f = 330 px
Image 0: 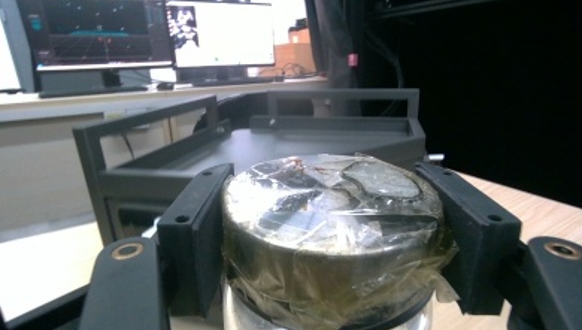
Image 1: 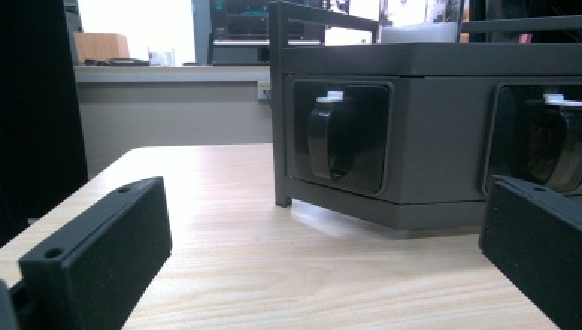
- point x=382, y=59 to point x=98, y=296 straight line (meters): 0.17
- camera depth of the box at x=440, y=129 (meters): 0.18
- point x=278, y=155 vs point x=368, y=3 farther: point x=368, y=3
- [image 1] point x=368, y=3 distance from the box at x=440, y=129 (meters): 1.86
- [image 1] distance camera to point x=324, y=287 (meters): 0.16
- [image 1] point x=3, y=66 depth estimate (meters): 1.01
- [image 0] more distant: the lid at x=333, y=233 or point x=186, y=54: point x=186, y=54
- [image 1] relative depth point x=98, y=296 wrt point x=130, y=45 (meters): -3.30
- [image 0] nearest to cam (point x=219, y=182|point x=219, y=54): point x=219, y=182
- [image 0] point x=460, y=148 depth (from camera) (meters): 1.48
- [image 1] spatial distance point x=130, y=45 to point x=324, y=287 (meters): 3.84
